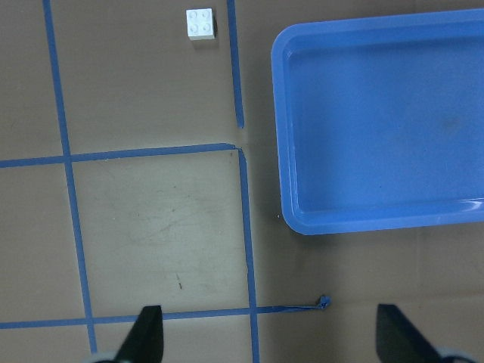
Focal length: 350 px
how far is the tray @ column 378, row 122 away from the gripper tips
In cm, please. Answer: 38 centimeters
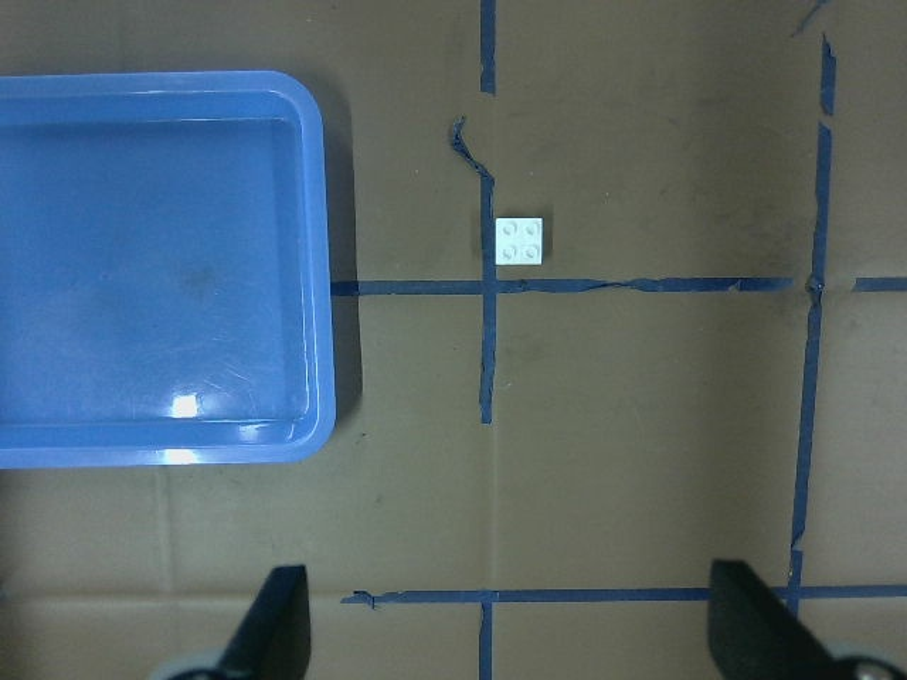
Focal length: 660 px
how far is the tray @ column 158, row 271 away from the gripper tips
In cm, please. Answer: 40 centimeters
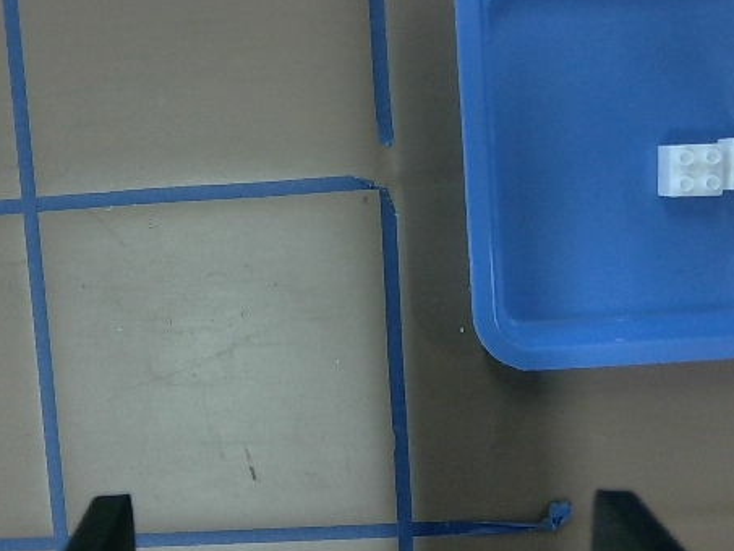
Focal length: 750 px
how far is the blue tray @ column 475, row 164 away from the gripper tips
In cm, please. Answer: 33 centimeters
